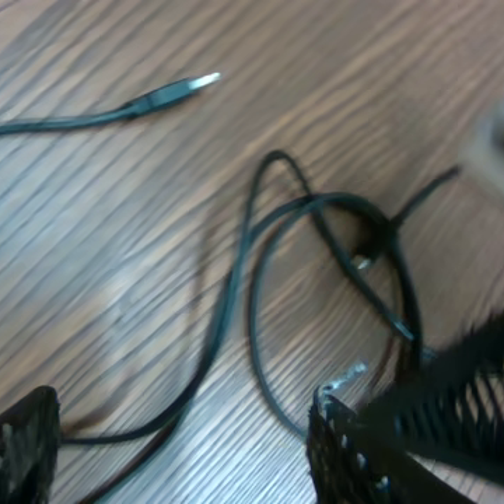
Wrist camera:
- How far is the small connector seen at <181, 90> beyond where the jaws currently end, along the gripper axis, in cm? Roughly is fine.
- 17 cm
